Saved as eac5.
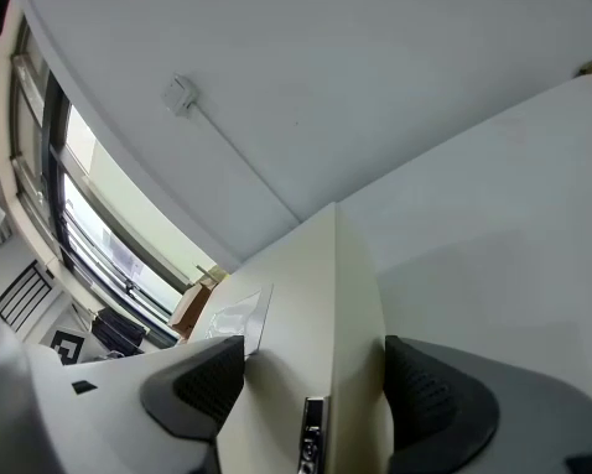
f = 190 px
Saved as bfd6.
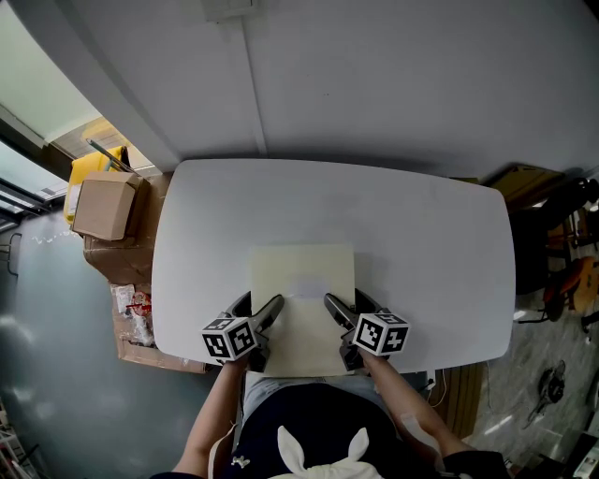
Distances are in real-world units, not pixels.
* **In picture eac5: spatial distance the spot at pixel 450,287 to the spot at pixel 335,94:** 42.9 centimeters
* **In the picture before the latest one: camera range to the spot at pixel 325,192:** 48.7 centimeters
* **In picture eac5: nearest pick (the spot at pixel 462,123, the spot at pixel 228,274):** The spot at pixel 462,123
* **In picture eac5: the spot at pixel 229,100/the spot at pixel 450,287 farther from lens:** The spot at pixel 229,100
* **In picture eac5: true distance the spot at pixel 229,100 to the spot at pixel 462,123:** 56.6 centimeters
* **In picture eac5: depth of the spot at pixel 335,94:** 35.5 centimeters
